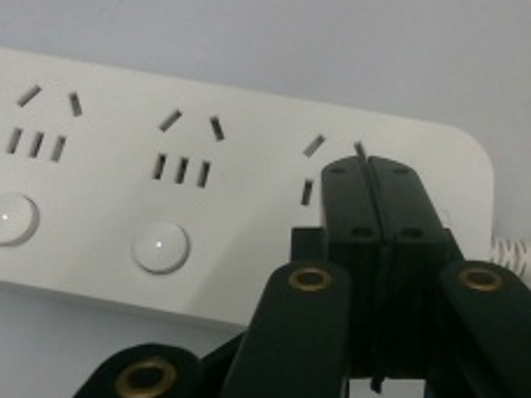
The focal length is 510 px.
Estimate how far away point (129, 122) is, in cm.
14.6
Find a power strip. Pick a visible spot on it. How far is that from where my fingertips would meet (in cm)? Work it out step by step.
Where the fingertips would meet: at (373, 232), depth ≈ 11.2 cm
Power strip: at (50, 173), depth ≈ 14.1 cm
Forward = object depth - fingertip depth = 14.1 - 11.2 = 2.9 cm
Right of the fingertips ≈ -8.8 cm
Down from the fingertips ≈ -1.6 cm
Total distance = √(forward² + right² + down²) = √(2.9² + (-8.8)² + (-1.6)²) = 9.4 cm
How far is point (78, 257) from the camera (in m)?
0.136
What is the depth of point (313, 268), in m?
0.081
